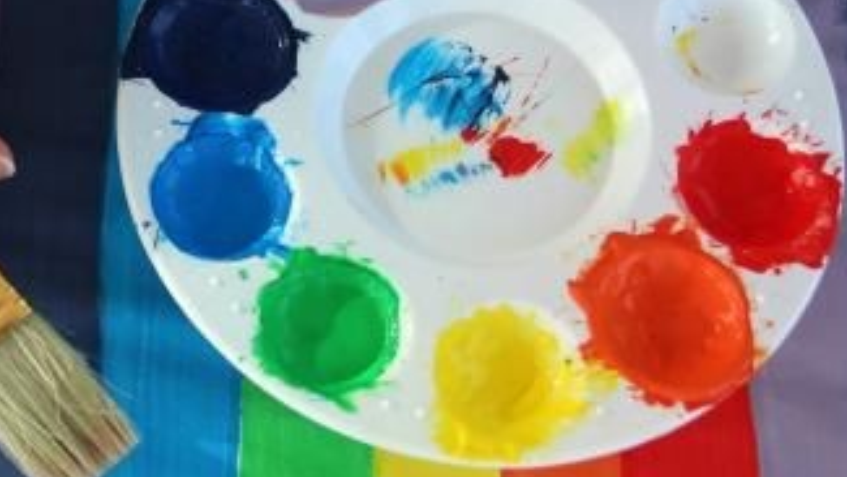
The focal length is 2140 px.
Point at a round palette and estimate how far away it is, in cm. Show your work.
Location: (478, 149)
Edges: (134, 29), (822, 264)
Size in pixels = √((822 - 134)² + (264 - 29)²) = 727 px
Real size ≈ 17.8 cm
Distance = focal length · real size / size in pixels = 2140 · 17.8 / 727 = 52.4 cm
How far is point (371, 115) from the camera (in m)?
0.537
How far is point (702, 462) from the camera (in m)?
0.542
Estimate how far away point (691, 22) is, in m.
0.539
